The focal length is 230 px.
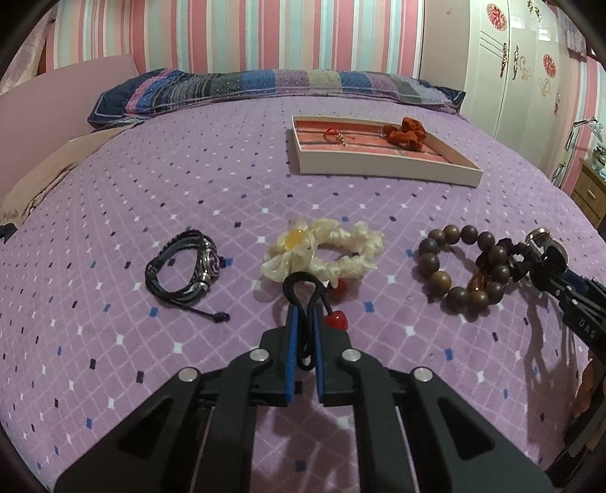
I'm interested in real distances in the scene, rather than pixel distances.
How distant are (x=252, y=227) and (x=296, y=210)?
0.171ft

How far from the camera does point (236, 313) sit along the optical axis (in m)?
0.15

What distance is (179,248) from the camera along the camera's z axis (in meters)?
0.19

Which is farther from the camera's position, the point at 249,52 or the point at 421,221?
the point at 249,52

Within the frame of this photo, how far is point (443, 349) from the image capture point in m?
0.13

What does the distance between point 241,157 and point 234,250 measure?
0.23 meters

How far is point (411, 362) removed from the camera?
0.417 feet

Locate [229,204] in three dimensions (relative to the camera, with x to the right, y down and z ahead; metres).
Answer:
(-0.083, -0.050, 0.251)

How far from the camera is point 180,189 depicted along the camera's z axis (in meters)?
0.28

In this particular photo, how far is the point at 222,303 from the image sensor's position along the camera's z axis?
159 mm

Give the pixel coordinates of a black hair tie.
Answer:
[303, 292]

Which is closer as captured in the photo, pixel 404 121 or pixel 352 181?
pixel 352 181

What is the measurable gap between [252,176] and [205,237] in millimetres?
145

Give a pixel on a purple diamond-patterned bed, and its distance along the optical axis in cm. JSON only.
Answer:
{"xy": [114, 212], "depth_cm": 24.3}

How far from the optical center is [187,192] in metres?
0.28

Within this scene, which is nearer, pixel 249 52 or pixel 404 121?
pixel 404 121

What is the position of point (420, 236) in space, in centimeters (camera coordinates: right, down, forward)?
(12.0, -1.3, 21.7)

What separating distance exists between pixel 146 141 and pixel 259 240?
599 mm

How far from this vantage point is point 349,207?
25.0 cm
